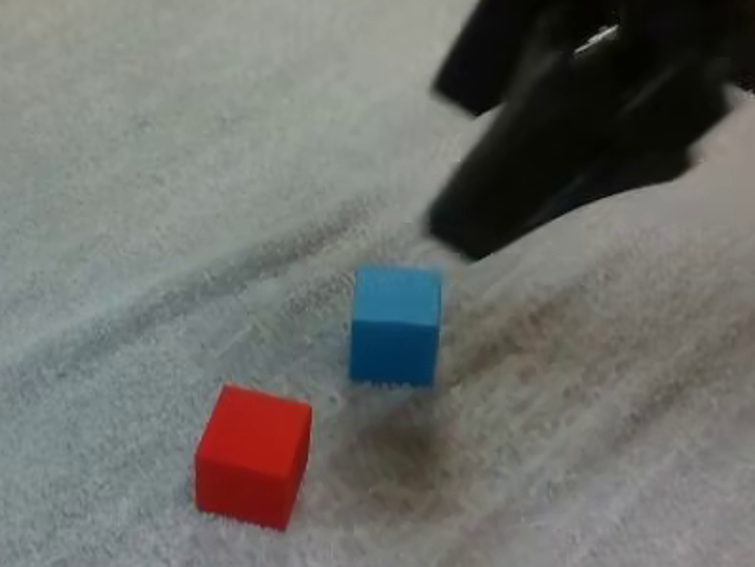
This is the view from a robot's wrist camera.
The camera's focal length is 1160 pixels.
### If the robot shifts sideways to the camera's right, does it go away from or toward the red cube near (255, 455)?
away from

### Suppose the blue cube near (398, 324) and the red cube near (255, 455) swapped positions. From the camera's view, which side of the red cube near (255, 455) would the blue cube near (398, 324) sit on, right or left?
left

